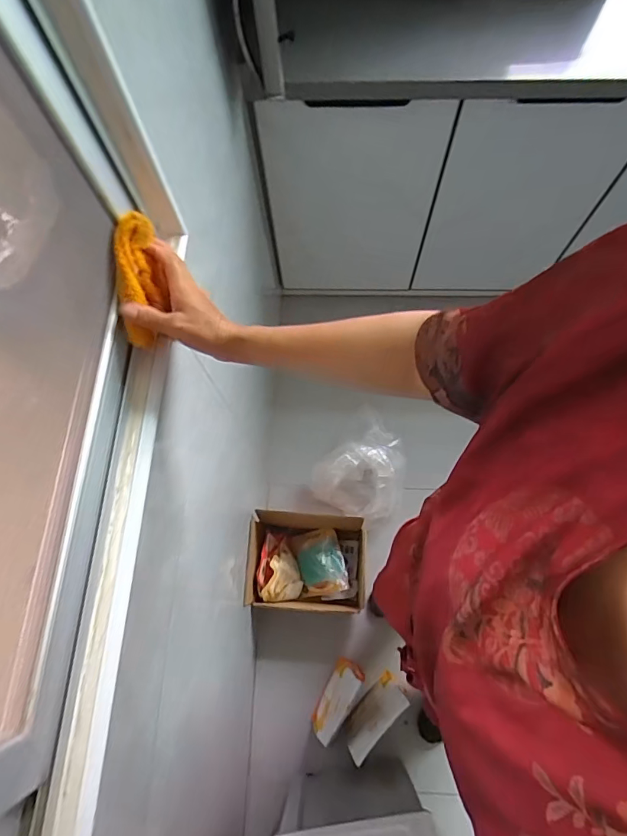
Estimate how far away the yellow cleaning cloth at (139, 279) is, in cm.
50.2
